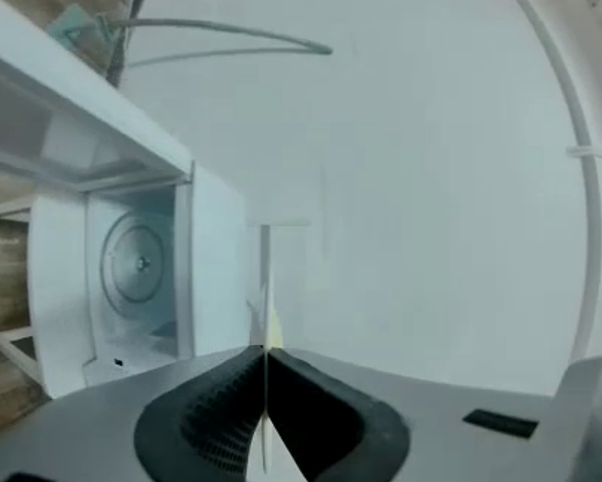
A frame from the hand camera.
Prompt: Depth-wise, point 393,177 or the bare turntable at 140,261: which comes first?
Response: The bare turntable at 140,261, it seems.

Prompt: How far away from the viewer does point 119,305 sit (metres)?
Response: Roughly 0.347 m.

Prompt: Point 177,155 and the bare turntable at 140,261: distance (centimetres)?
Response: About 30.5 cm apart.

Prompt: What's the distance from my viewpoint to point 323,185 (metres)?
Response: Point 323,185 sits about 0.623 m away.

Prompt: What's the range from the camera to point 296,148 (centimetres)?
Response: It's about 62.0 cm away.

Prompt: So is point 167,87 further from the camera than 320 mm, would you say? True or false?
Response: True

